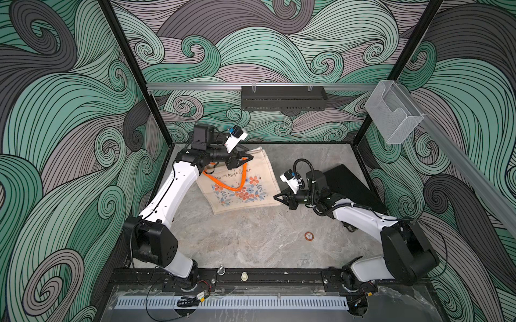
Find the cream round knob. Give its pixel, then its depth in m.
(244, 277), 0.726 m
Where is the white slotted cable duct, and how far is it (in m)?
(200, 302), 0.708 m
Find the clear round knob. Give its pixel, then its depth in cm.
(221, 271), 75.1 cm
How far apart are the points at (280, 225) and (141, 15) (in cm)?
103.6
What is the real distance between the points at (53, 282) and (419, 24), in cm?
151.4
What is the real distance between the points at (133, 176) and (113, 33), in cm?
60.1
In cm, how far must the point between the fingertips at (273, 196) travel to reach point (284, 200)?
5.0
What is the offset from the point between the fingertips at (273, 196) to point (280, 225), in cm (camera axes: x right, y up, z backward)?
3.8, -14.6, -7.1
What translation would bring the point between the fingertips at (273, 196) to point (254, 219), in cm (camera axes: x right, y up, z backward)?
-8.4, -12.7, -9.2
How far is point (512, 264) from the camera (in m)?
0.52
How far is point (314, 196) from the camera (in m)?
0.68
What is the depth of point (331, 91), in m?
1.02
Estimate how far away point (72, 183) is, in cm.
60.8
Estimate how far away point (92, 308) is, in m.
0.68
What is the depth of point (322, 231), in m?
0.88
